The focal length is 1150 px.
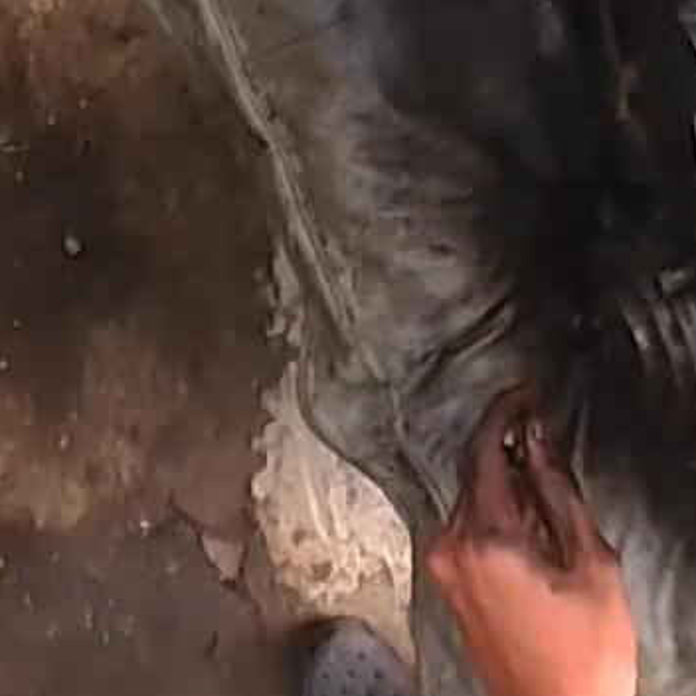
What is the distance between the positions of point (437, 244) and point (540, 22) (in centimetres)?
11.8

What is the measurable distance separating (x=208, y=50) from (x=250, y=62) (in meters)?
0.02

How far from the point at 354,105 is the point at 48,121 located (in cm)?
60.9

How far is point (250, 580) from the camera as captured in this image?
1.12 meters

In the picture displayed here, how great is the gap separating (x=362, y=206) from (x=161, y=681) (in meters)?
0.70

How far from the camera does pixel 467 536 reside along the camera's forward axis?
467 millimetres

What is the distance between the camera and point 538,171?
23.15 inches

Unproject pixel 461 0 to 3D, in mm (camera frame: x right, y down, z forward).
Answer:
(54, -166, 551)

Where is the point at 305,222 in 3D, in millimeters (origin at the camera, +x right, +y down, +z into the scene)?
(-22, -64, 584)

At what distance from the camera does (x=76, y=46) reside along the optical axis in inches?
42.30

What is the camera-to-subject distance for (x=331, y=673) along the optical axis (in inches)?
42.56

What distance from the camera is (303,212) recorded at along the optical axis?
583 millimetres

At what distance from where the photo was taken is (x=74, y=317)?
1093mm

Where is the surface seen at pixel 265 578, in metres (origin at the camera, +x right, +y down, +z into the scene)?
(-0.081, 0.217, 1.118)

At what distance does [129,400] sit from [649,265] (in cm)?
73.0

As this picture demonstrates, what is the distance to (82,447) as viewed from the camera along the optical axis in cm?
110.1

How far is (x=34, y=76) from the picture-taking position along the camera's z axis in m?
1.08
